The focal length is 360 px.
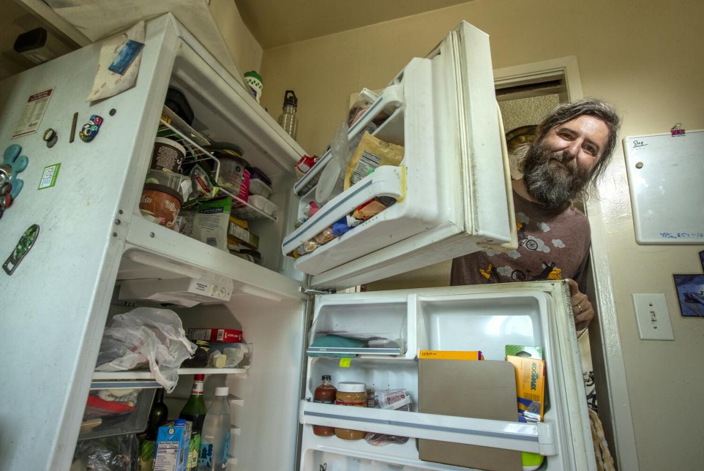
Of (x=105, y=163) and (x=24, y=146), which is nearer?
(x=105, y=163)

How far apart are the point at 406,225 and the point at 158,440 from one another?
81 cm

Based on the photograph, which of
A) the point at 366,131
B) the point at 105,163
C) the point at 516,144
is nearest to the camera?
the point at 105,163

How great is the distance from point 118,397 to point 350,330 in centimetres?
59

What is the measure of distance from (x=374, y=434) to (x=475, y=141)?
2.38 feet

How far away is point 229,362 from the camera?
1104 mm

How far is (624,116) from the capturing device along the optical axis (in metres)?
1.31

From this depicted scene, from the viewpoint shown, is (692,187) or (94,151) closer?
(94,151)

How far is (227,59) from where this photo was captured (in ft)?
2.99

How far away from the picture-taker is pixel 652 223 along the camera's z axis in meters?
1.17

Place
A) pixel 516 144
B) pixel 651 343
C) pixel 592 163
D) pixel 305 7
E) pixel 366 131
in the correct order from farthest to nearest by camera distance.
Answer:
pixel 516 144
pixel 305 7
pixel 592 163
pixel 651 343
pixel 366 131

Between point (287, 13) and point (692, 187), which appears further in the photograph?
point (287, 13)

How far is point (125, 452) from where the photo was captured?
88 centimetres

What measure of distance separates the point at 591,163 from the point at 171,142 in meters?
1.43

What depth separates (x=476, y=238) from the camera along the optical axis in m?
0.63

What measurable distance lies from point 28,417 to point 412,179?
73 centimetres

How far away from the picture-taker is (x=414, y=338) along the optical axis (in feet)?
2.80

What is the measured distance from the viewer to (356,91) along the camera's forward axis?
5.74 feet

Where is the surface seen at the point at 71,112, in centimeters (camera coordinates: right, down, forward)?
(-65, -28, 83)

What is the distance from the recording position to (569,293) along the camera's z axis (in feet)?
2.45

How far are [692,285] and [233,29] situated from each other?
2036 mm

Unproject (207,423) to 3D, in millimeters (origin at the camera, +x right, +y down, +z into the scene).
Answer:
(-451, 585, 1114)

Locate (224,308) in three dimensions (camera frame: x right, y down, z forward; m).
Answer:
(-0.47, 0.27, 1.32)
